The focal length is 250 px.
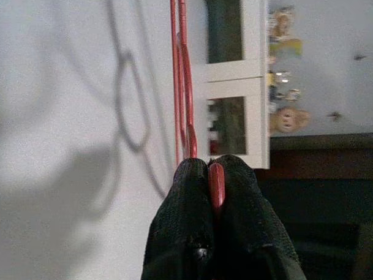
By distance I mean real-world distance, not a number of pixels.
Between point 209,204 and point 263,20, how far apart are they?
35.29 inches

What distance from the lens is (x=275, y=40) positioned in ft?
3.439

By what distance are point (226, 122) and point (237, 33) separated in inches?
12.47

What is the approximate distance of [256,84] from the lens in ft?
2.873

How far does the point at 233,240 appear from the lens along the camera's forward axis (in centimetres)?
6.2

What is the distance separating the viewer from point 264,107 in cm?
89.9

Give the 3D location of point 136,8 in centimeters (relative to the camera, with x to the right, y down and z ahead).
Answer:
(-4.4, -11.4, 21.2)

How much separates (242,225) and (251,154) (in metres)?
0.929

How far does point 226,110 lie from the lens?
0.932 metres

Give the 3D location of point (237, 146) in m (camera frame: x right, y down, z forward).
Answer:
(0.200, 0.026, 0.969)

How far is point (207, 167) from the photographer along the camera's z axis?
8.7 cm

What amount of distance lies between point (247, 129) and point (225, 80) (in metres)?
0.202

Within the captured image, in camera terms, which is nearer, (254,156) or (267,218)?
(267,218)

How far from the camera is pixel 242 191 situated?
0.070 metres

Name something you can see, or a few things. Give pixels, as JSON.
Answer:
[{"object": "thin red plastic hanger", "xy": [182, 86]}]

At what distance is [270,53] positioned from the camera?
108.4 cm

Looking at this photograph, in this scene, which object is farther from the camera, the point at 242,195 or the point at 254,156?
the point at 254,156
